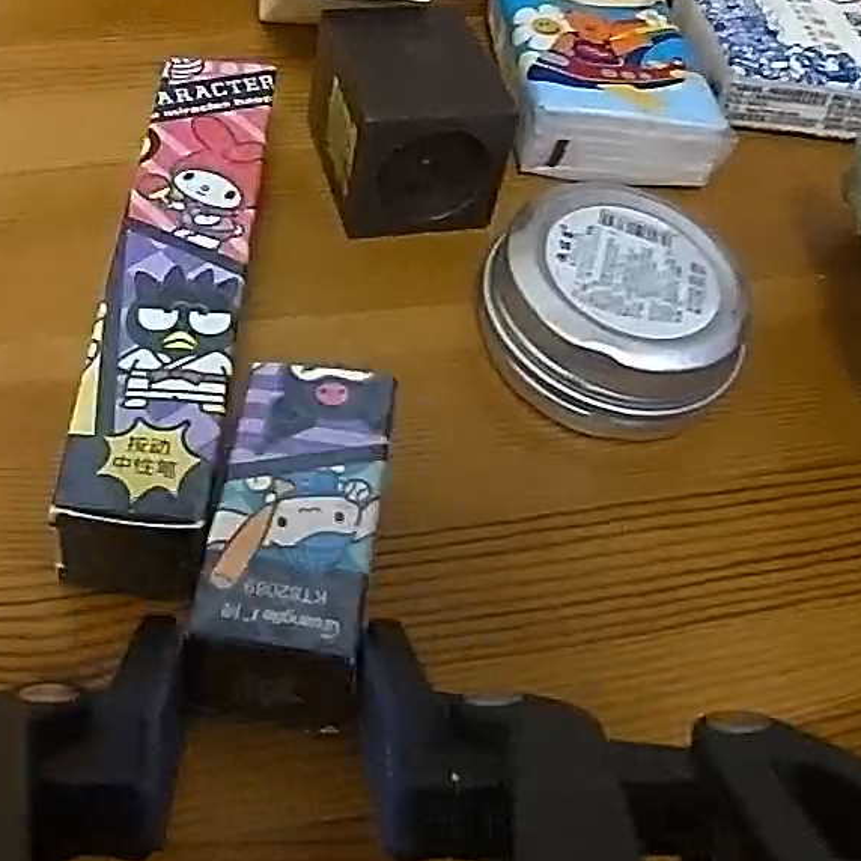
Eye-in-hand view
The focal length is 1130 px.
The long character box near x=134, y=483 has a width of 2 cm.
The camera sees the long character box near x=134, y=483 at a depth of 16 cm.
